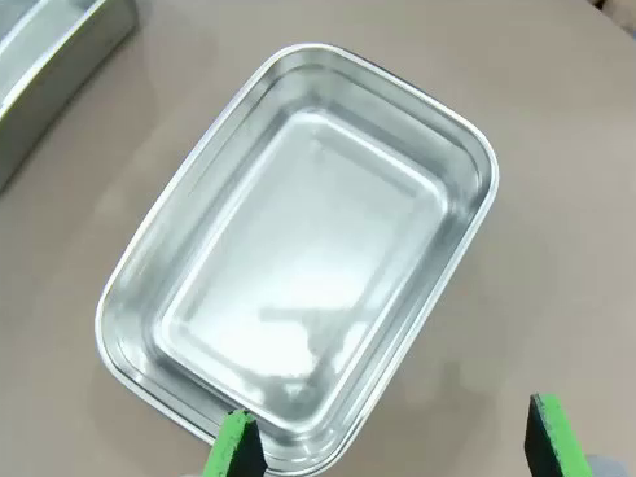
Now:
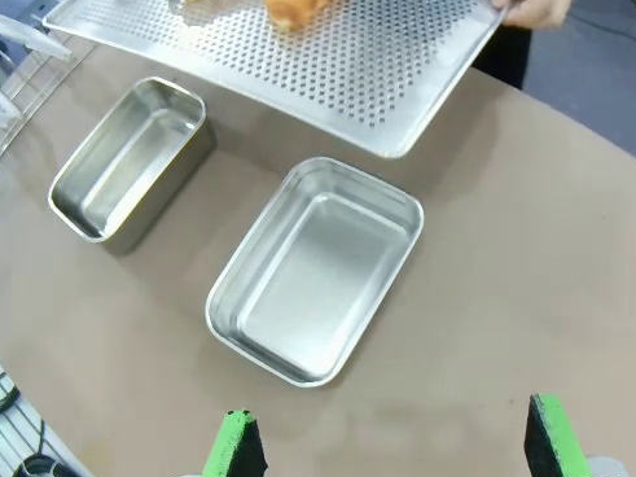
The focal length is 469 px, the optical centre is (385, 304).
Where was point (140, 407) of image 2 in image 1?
[19, 454]
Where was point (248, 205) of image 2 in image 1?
[180, 123]
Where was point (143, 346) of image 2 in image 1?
[14, 358]
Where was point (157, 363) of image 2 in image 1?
[36, 388]
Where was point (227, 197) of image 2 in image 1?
[147, 109]
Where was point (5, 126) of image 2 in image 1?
out of view
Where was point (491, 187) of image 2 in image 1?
[566, 136]
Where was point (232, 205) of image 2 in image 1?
[154, 123]
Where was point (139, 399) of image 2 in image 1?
[16, 442]
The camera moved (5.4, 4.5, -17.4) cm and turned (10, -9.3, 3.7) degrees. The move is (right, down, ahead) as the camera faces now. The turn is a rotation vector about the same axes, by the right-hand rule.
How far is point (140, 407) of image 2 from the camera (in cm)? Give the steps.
Same point in image 1: (19, 454)
Lens distortion: too large to triangulate
Depth ≈ 40.1 cm
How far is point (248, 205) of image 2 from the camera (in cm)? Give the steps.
Same point in image 1: (180, 123)
Lens distortion: too large to triangulate
Depth ≈ 44.9 cm
